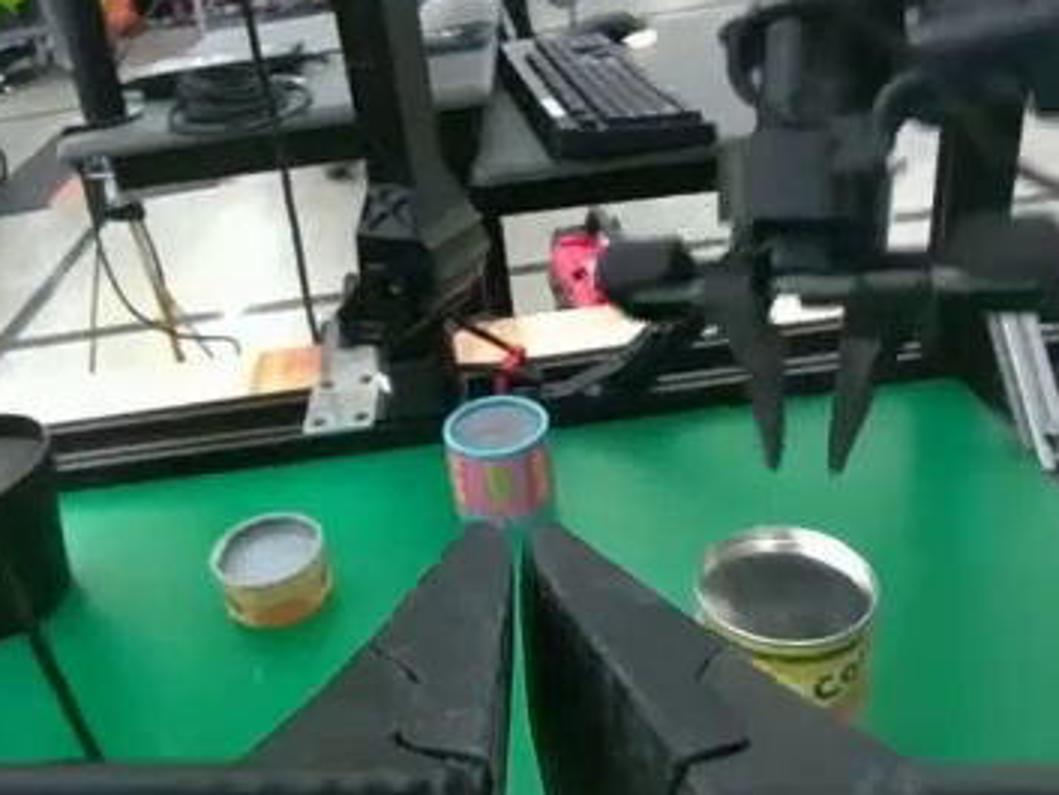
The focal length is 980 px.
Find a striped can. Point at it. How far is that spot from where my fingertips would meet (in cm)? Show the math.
Where the fingertips would meet: pixel (515, 563), depth ≈ 11.0 cm
Striped can: pixel (493, 427), depth ≈ 58.3 cm
Ahead = object depth - fingertip depth = 58.3 - 11.0 = 47.3 cm
Right of the fingertips ≈ 3.0 cm
Down from the fingertips ≈ 0.1 cm
Distance = sqrt(ahead^2 + right^2 + down^2) = sqrt(47.3^2 + 3.0^2 + 0.1^2) = 47.4 cm
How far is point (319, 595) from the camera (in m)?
0.54
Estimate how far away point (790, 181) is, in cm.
39.0
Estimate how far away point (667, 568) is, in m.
0.53
